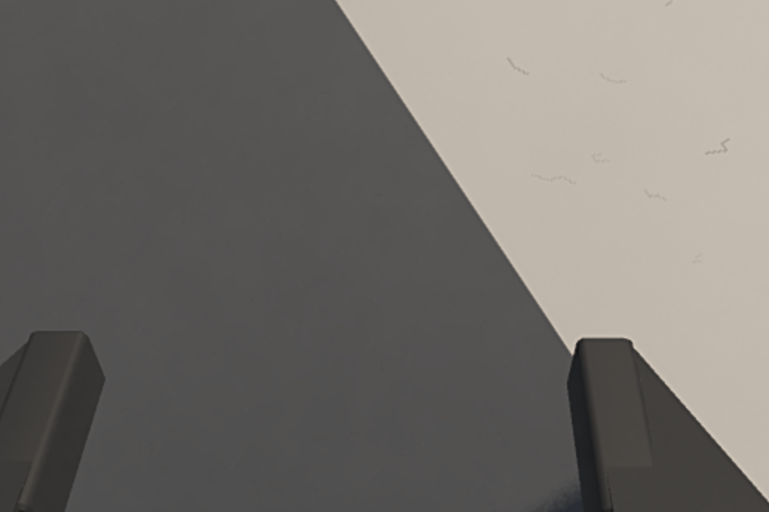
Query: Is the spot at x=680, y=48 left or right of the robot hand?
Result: Hmm, right.
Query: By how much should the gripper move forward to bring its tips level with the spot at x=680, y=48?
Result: The spot at x=680, y=48 is 0.105 m ahead.
